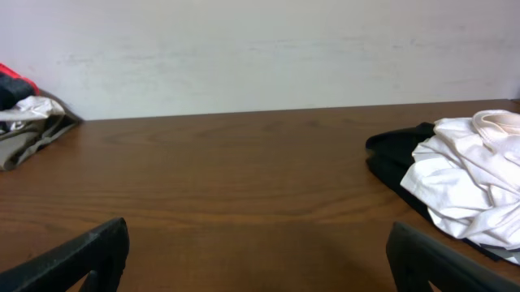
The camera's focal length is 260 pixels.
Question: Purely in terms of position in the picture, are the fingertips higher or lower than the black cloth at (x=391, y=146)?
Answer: Lower.

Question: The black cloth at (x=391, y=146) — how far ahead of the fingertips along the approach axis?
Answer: 28.5 cm.

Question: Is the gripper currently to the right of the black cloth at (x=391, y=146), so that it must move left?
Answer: No.

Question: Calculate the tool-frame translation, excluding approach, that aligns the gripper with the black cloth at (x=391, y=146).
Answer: Right by 19.7 cm, down by 9.3 cm.

